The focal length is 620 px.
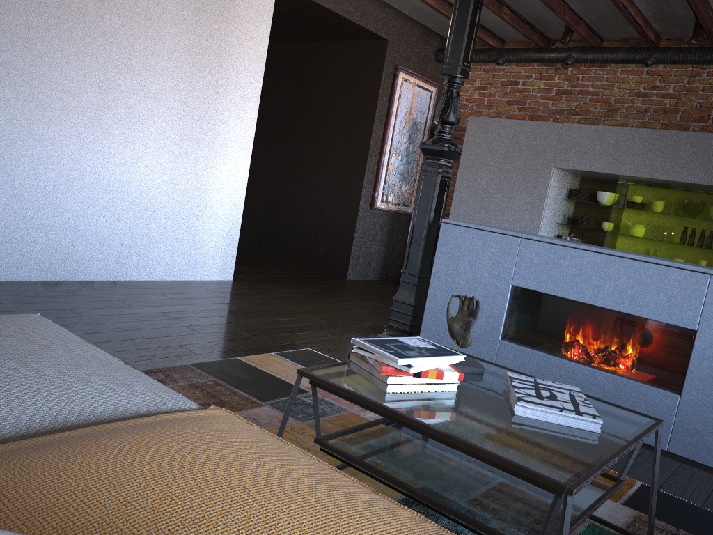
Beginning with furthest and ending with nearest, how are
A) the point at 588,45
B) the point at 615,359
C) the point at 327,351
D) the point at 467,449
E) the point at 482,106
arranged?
the point at 482,106
the point at 588,45
the point at 327,351
the point at 615,359
the point at 467,449

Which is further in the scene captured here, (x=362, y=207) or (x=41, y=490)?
(x=362, y=207)

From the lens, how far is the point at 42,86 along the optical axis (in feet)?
12.2

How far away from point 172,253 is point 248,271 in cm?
120

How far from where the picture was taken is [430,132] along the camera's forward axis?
6958mm

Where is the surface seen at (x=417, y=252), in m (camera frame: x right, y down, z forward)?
(0.37, -0.12, 3.79)

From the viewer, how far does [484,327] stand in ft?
10.9

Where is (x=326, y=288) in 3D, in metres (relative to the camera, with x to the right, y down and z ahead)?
(-0.27, 0.16, 5.60)

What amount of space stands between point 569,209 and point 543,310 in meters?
3.11

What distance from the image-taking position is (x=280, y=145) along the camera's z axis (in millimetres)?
6988

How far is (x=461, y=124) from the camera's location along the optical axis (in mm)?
6804

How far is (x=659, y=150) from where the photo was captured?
490 cm

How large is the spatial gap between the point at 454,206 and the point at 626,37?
7.19ft

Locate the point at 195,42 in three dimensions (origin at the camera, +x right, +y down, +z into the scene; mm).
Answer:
(-1158, -1642, 4437)

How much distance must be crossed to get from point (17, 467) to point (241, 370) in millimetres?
1901

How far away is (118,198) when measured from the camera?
13.9ft

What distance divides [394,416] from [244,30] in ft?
13.3

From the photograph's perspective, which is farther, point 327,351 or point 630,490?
point 327,351

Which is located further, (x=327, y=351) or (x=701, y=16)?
(x=701, y=16)

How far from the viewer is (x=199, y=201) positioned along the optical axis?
4.76 meters

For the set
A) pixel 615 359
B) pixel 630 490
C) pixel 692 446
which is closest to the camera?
pixel 630 490

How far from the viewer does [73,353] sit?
1.57 meters

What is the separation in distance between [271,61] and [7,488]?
22.3 feet
